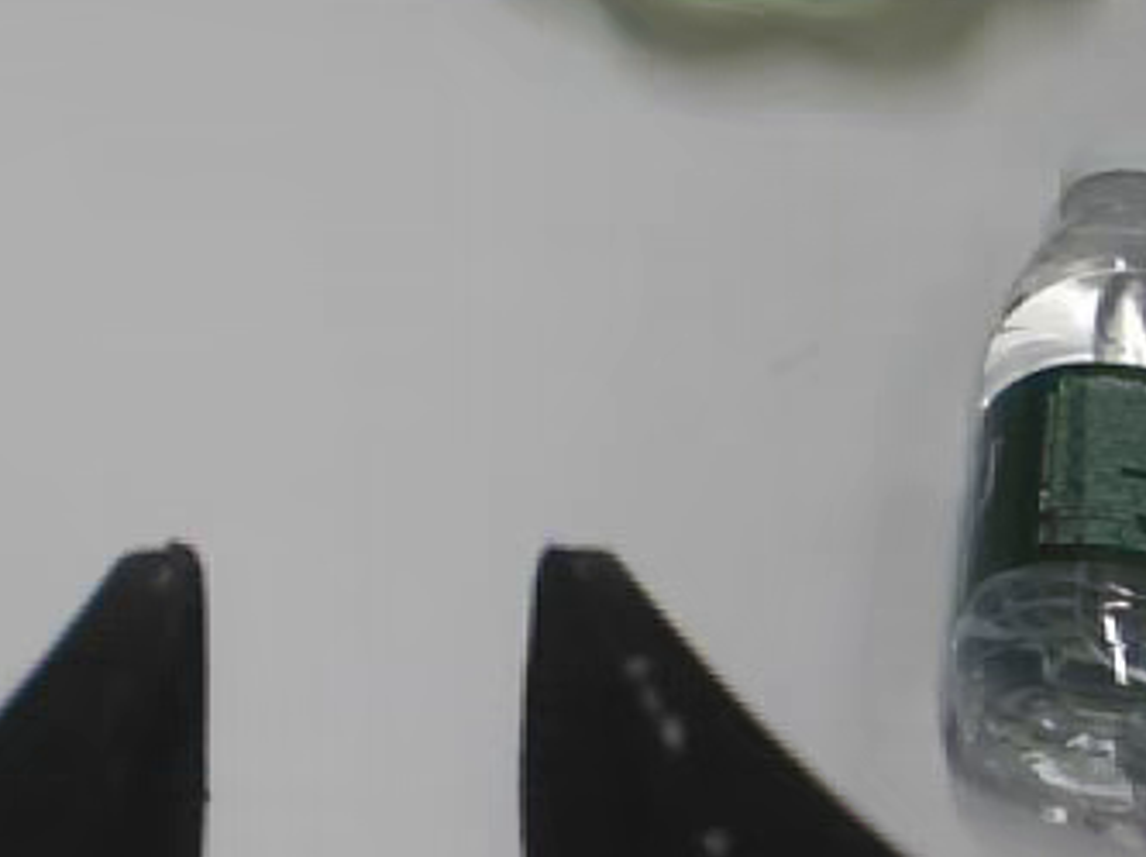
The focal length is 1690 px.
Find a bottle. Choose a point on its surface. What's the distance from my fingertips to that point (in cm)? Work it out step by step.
Where the fingertips would meet: pixel (363, 715), depth ≈ 12.0 cm
Bottle: pixel (1123, 507), depth ≈ 34.9 cm
Forward = object depth - fingertip depth = 34.9 - 12.0 = 22.9 cm
Right of the fingertips ≈ 16.1 cm
Down from the fingertips ≈ 2.4 cm
Total distance = sqrt(forward^2 + right^2 + down^2) = sqrt(22.9^2 + 16.1^2 + 2.4^2) = 28.1 cm
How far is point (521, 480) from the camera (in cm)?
42.3
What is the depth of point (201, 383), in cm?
44.5
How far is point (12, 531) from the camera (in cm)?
41.6
